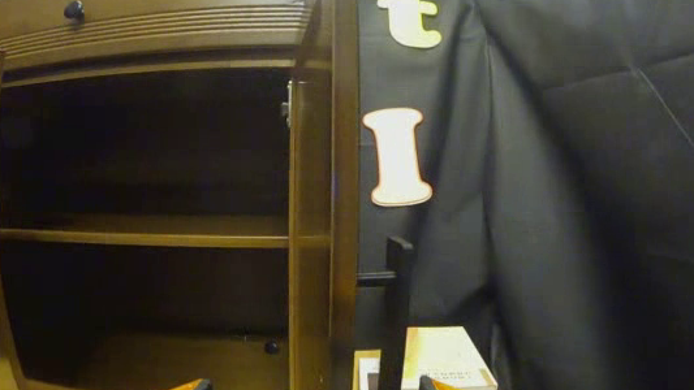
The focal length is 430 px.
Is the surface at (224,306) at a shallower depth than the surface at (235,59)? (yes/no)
No

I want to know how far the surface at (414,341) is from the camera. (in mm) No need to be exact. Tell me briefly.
752 mm from the camera.

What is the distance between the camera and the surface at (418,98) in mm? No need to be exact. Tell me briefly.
I'd say 1252 mm.

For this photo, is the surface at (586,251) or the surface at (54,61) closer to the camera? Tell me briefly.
That would be the surface at (54,61).

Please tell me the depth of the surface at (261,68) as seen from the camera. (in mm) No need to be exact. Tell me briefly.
Close to 430 mm.

